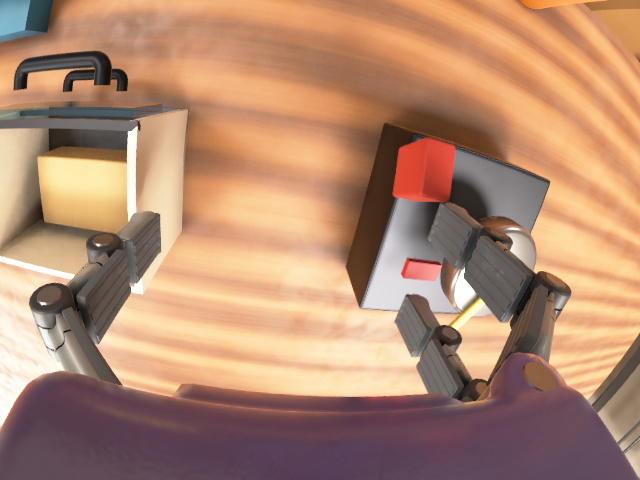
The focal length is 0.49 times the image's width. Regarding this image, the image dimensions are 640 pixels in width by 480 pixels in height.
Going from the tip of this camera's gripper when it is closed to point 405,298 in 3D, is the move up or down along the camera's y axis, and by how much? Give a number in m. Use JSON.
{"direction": "down", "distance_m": 0.027}

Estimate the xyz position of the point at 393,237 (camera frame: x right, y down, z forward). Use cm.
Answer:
(4.8, -0.2, 20.0)

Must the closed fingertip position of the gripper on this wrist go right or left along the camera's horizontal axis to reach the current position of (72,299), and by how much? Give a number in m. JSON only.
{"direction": "left", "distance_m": 0.060}

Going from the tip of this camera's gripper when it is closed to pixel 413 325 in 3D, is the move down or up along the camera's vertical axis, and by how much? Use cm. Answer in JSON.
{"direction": "down", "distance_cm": 3.8}

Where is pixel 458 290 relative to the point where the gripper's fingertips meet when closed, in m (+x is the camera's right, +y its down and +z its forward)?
(0.094, 0.024, 0.023)

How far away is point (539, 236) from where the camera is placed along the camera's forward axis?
0.291 metres

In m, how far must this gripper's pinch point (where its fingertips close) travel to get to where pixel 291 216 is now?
0.107

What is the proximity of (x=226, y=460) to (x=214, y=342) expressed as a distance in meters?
0.312

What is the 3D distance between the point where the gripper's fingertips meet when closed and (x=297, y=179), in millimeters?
105

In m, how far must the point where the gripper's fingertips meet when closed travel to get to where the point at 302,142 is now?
0.110

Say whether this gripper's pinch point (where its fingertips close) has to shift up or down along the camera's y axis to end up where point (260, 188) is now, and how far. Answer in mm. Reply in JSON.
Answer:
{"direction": "up", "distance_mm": 45}

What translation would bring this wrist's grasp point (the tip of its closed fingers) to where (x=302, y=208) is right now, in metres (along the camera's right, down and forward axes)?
(-0.002, -0.030, 0.102)

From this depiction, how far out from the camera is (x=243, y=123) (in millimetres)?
213

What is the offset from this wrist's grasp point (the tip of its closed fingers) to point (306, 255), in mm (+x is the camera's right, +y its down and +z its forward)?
(1, 8, 122)

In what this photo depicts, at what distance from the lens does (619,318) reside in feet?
1.385

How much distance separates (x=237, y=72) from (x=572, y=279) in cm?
46.8

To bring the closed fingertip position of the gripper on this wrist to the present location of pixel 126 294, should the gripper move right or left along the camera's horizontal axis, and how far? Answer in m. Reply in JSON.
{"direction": "left", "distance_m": 0.060}

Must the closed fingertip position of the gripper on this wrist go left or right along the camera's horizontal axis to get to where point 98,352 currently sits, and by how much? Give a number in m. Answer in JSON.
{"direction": "left", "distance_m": 0.042}

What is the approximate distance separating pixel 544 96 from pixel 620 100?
15.1 centimetres

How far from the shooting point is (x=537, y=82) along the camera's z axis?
0.214m
